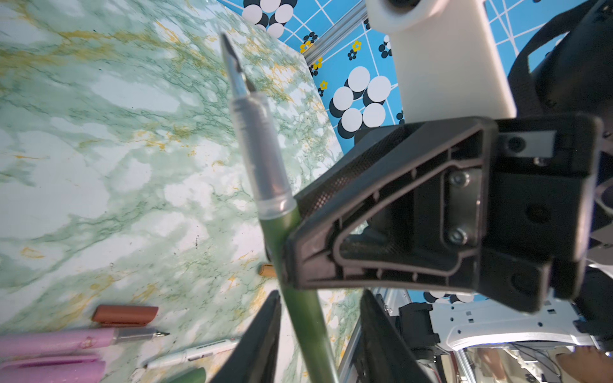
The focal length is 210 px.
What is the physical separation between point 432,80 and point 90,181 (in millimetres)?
281

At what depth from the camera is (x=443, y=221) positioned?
82 millimetres

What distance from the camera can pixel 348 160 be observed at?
89 mm

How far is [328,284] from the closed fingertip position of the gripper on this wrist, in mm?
39

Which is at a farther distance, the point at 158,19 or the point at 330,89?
the point at 330,89

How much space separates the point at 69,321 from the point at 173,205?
111 millimetres

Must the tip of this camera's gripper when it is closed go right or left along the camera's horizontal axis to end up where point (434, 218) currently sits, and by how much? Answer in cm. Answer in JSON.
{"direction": "right", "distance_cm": 4.4}

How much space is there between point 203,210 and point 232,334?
0.461 ft

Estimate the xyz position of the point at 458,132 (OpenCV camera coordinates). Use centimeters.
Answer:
(4.7, -1.4, 7.4)

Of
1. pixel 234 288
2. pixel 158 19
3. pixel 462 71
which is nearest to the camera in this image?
pixel 462 71

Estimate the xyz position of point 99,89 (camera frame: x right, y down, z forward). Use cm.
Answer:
(-23.1, -8.5, 22.5)

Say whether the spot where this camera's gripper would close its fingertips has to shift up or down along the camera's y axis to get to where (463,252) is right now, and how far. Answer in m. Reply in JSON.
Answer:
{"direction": "up", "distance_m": 0.025}

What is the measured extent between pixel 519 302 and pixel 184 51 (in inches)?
17.44

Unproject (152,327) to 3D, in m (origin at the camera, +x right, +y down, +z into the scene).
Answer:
(-0.152, 0.127, 0.194)

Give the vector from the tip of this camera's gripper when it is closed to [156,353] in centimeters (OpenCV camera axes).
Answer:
(-14.5, 9.6, 9.7)

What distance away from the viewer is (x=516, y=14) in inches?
21.11

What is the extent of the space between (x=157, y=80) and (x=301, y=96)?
38.5 cm

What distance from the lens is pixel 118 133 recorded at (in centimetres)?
22.5

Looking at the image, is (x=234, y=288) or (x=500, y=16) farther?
(x=500, y=16)

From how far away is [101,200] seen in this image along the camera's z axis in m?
0.196

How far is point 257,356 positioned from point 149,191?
238mm

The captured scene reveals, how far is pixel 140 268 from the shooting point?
0.663 ft

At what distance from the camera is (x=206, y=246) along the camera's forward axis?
0.843ft

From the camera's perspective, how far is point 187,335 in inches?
8.42

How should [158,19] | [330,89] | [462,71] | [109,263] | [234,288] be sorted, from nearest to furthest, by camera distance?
[462,71] → [109,263] → [234,288] → [158,19] → [330,89]

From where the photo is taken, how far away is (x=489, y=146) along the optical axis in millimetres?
75

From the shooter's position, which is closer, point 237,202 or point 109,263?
point 109,263
